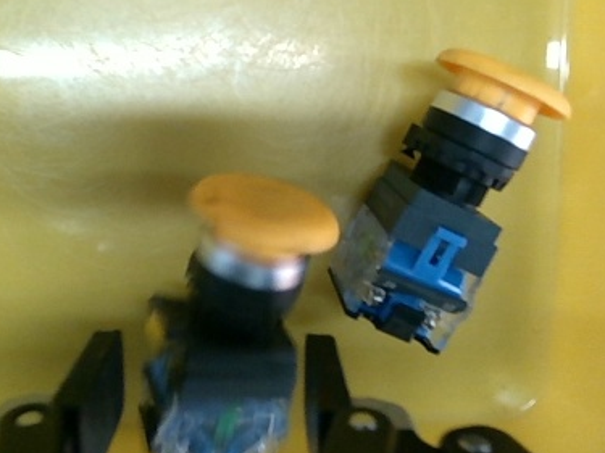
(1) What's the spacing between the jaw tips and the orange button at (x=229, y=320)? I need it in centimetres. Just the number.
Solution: 2.0
